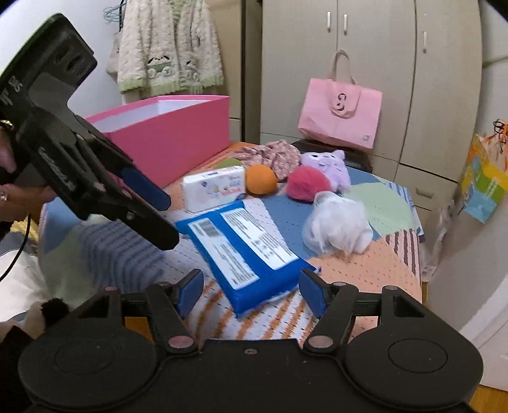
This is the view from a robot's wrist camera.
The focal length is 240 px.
### If the wipes pack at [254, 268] and the plush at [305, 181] were lined up directly in front of the lens without changing how far each is from it, which would be at least partly hidden, the wipes pack or the plush?
The plush.

### Under the rule 'ignore the plush unless it is the nearer of it and the wipes pack to the lens', is the plush ignored?
Yes.

